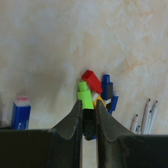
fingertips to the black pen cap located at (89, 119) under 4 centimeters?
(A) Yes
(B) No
A
